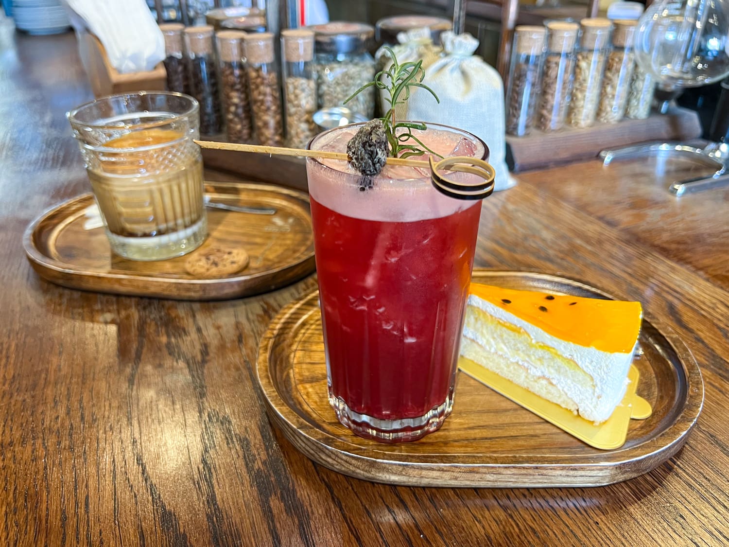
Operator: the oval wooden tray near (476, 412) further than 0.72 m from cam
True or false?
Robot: false
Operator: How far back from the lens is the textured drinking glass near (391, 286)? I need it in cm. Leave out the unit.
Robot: 37.7
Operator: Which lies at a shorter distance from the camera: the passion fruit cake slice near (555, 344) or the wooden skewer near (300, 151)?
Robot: wooden skewer
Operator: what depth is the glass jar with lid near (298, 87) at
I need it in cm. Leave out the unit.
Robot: 70.2
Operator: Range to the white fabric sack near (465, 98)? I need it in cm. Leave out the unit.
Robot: 66.4
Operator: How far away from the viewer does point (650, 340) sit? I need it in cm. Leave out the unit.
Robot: 47.0
